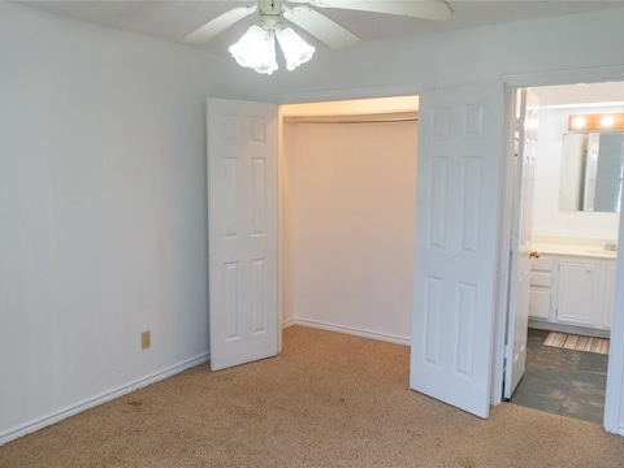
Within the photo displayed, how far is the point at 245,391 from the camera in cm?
349

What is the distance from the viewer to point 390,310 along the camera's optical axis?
459 centimetres

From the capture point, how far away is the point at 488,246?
314 centimetres

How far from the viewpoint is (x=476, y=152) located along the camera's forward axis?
10.3ft

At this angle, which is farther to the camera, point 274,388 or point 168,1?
point 274,388

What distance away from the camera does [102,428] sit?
295 centimetres

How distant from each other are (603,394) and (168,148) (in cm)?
343

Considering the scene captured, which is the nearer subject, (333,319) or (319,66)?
(319,66)

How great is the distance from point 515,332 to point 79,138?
3.01m

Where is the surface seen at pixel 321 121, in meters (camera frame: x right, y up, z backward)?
(0.08, 0.99, -4.65)

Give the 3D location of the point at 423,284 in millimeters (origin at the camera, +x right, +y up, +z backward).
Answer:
(722, -326, -3473)

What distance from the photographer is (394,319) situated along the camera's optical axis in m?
4.58

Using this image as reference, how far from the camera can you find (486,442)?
9.54 ft

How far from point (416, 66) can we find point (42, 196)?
94.6 inches

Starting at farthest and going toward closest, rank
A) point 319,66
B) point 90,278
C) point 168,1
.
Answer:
point 319,66 > point 90,278 > point 168,1

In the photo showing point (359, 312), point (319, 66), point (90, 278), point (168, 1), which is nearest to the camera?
point (168, 1)

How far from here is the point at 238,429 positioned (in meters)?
2.98

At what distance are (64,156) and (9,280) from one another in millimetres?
747

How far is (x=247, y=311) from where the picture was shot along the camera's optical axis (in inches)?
158

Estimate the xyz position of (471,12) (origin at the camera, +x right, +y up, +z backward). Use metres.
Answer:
(0.86, 1.20, -2.88)

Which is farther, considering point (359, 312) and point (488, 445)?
point (359, 312)

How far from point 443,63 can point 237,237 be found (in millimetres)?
1844

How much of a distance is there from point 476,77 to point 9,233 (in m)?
2.80
